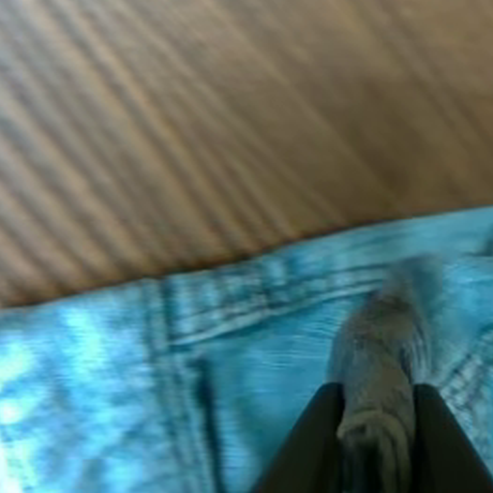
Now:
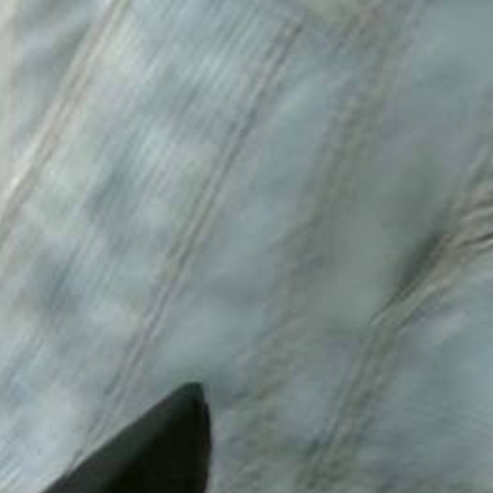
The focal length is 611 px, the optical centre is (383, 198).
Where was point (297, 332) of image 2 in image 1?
hidden
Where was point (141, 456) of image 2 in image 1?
on the gripper
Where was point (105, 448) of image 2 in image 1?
on the gripper
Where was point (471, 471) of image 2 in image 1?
out of view
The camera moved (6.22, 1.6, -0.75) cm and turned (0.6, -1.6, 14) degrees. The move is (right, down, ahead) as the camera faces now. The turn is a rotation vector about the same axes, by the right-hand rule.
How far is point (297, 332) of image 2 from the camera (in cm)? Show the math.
Match in image 1: hidden, so can't triangulate
Estimated depth ≈ 19.4 cm
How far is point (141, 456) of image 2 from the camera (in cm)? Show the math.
Match in image 1: it moves with the camera, so can't triangulate
Estimated depth ≈ 6.9 cm
